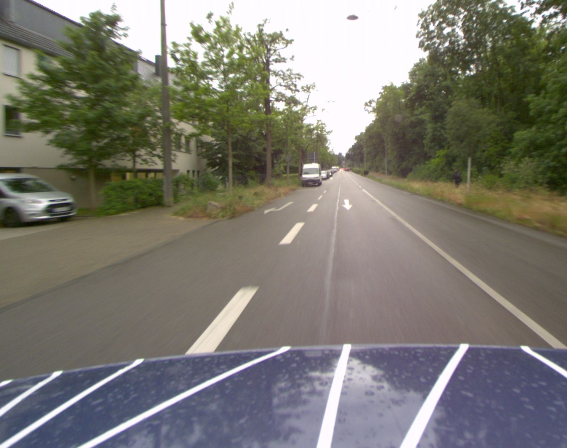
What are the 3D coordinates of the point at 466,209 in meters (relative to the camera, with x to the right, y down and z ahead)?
(7.48, -0.51, 13.03)

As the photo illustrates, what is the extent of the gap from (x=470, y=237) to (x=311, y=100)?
37693mm

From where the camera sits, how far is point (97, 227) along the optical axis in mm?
12793

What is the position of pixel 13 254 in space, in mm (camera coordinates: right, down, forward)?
(-5819, 565, 9207)

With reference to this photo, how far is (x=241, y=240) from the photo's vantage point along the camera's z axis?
9.38 metres

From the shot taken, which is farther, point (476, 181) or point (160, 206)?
point (476, 181)

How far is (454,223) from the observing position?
33.6 ft

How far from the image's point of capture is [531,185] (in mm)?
17763

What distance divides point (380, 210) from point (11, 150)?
56.6 feet

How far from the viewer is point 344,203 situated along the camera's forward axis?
1705cm

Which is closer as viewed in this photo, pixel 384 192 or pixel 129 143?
pixel 129 143

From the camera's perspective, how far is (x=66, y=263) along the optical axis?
26.6ft

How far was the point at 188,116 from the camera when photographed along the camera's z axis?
16.8 metres

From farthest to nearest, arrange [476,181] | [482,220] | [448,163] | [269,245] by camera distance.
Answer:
[448,163]
[476,181]
[482,220]
[269,245]

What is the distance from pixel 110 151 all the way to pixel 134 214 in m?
2.76

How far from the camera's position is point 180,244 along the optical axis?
9.59 metres

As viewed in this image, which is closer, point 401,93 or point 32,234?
point 32,234

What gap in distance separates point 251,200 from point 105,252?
29.6 ft

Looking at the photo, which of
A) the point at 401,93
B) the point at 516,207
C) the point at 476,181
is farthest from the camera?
the point at 401,93

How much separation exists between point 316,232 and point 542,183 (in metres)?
15.9

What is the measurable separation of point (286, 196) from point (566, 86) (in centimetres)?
1886

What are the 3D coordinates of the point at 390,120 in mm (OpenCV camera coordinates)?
(18299, -17299, 54379)

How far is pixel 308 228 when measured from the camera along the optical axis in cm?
1034
